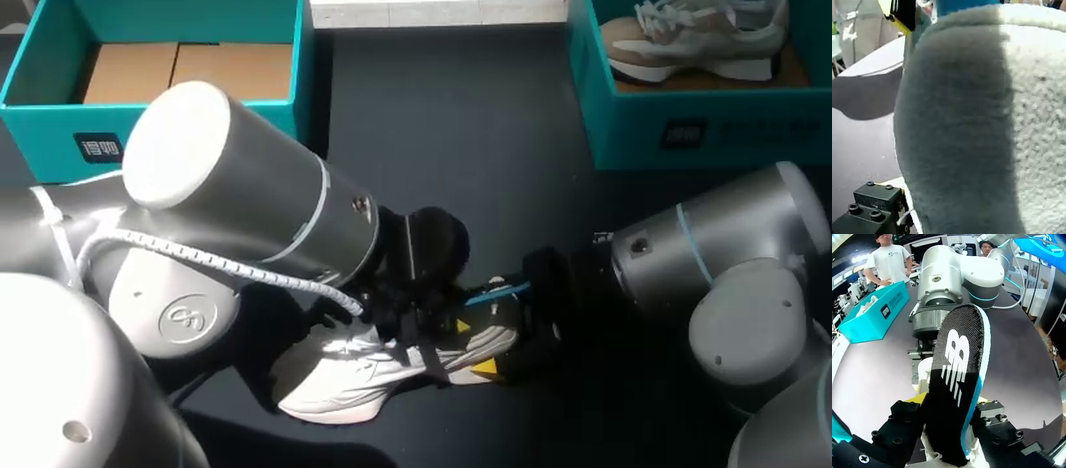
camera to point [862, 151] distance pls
Approximately 7.0 in.

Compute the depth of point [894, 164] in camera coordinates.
Somewhere near 6.3 in.

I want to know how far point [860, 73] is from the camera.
Point [860, 73] sits about 14.4 in away.

